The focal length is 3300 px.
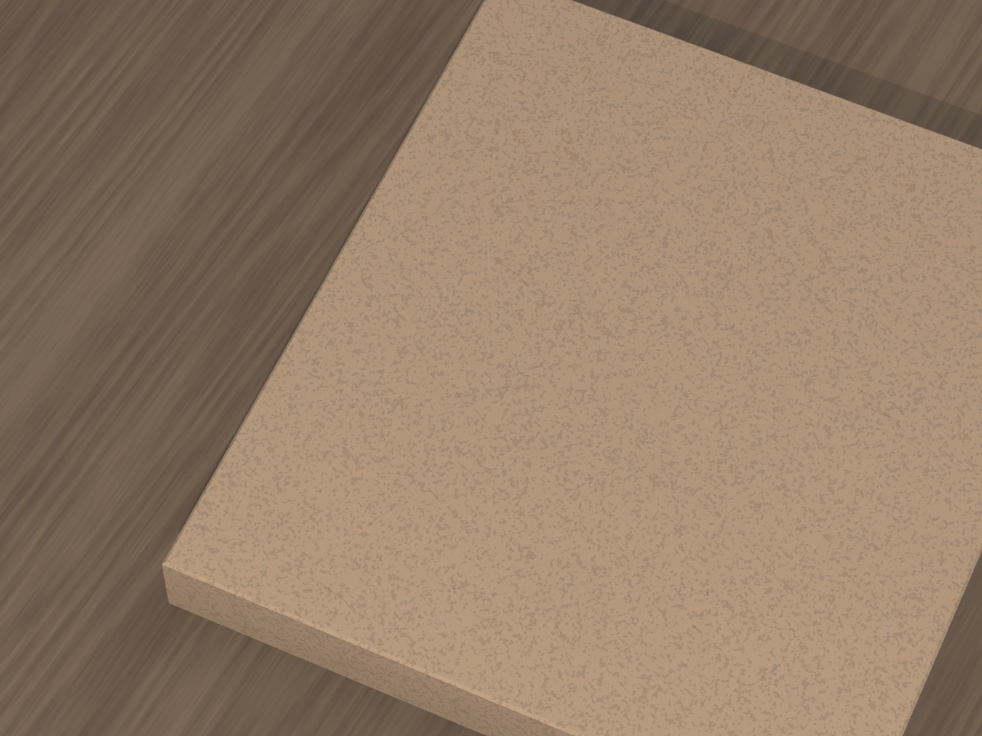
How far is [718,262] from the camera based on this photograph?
2.903 feet

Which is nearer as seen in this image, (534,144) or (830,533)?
(830,533)

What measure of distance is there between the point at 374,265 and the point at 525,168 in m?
0.051

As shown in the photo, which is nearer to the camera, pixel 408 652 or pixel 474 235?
pixel 408 652

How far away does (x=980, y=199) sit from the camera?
89.5cm

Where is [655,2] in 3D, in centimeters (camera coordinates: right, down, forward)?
(4.8, -10.6, 95.9)

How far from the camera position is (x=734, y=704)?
81.8 centimetres

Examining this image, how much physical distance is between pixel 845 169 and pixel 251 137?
0.552ft

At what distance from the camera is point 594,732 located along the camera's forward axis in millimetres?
814

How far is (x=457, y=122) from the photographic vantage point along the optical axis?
2.980ft

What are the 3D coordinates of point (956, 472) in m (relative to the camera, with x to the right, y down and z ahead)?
(0.120, 0.027, 0.852)

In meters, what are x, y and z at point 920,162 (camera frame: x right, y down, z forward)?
(0.117, -0.056, 0.902)

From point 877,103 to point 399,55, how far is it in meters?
0.137

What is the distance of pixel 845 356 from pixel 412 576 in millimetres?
131

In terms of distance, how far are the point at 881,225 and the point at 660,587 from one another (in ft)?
0.414

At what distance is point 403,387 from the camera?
86.5 centimetres

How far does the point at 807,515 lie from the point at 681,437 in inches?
1.53

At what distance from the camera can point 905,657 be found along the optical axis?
0.825 meters

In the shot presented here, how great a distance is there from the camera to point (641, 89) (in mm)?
914

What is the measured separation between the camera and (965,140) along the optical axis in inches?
36.76
